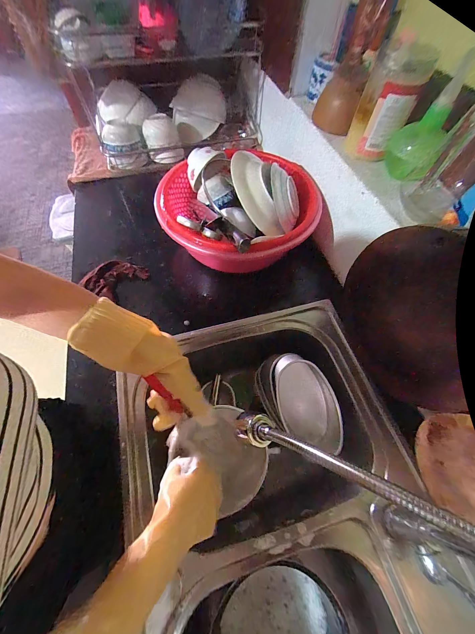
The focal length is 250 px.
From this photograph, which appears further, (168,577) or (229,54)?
(229,54)

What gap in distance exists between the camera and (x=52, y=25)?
0.567 m

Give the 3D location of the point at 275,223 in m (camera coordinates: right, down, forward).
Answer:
(0.084, -0.207, 0.547)

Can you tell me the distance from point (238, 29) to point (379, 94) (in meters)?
0.481

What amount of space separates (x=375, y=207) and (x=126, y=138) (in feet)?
2.444

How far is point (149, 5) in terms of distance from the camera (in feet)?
1.962

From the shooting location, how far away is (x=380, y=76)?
391mm

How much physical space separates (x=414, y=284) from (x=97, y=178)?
0.941m

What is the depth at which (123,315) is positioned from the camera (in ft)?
1.216

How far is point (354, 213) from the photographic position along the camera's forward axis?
0.498 metres

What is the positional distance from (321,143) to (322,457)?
62.3 centimetres

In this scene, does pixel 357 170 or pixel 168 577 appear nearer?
pixel 168 577

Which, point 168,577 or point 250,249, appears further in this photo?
point 250,249

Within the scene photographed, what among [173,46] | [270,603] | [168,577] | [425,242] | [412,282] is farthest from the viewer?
[173,46]

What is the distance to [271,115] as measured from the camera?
0.746m

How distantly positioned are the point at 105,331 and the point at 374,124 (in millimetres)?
569

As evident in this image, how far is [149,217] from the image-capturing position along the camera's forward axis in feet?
2.950

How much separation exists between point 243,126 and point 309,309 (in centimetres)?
70.2

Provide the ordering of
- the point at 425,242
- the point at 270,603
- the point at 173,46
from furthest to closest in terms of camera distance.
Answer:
1. the point at 173,46
2. the point at 270,603
3. the point at 425,242

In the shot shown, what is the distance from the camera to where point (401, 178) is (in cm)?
43.3

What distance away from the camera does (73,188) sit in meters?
0.791

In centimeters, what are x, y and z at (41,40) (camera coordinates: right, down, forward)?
(-47.5, -67.0, 60.0)

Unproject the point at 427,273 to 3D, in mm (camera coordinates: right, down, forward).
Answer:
(292, -66, 380)
